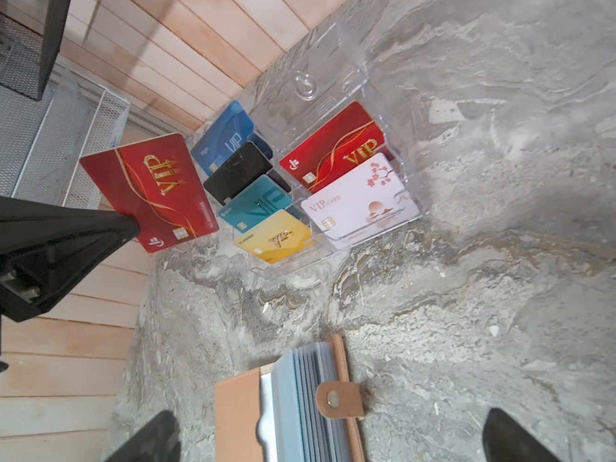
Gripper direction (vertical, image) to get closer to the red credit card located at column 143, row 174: up.
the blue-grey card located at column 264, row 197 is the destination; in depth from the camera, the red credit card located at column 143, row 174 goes farther
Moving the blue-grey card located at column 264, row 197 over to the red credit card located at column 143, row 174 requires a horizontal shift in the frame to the left.
